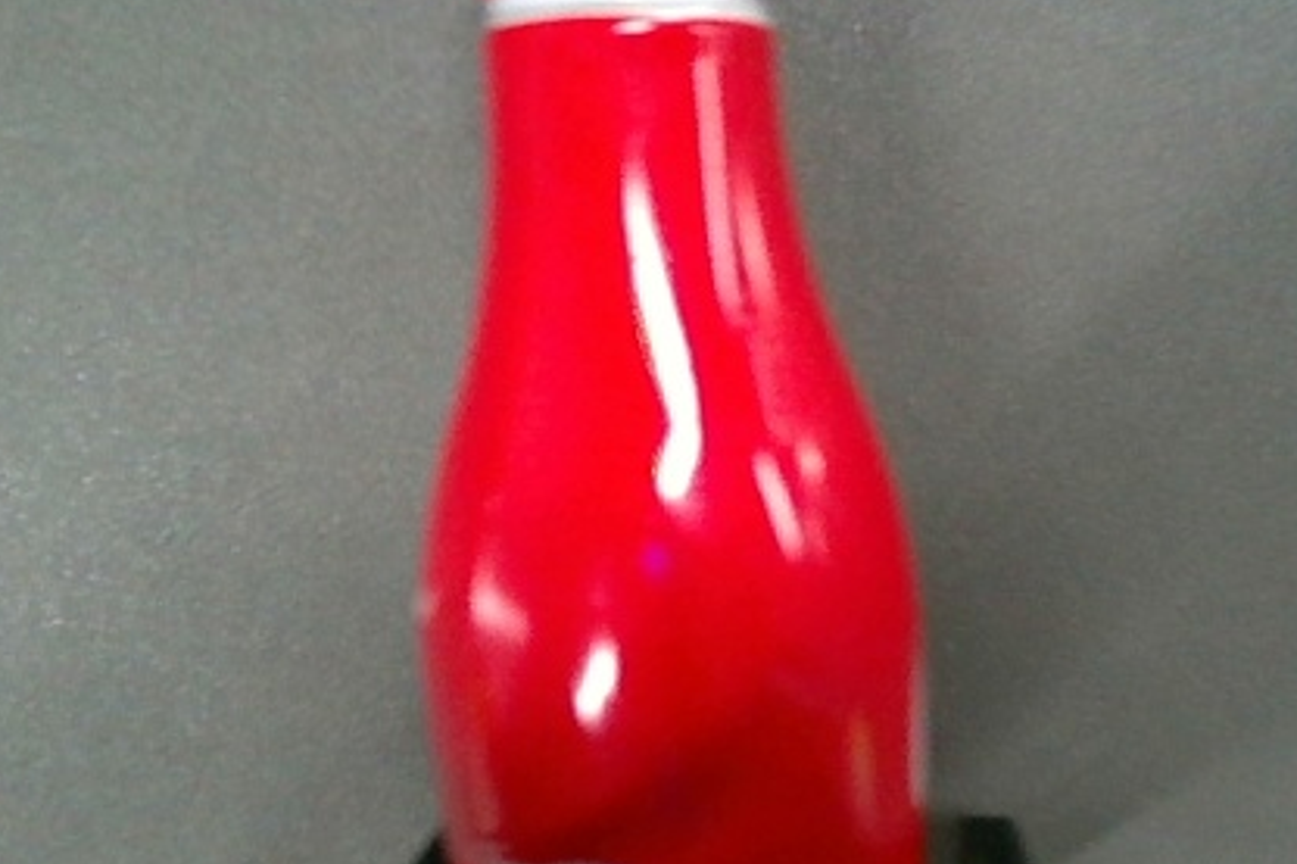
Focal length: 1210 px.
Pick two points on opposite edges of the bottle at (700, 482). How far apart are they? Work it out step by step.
Actual size ≈ 4.7 cm
Edge pixels: (439, 492), (888, 476)
Apparent size = √((888 − 439)² + (492 − 476)²) = 449 px
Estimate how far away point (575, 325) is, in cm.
11.6
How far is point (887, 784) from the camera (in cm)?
12.7
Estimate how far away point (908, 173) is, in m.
0.139
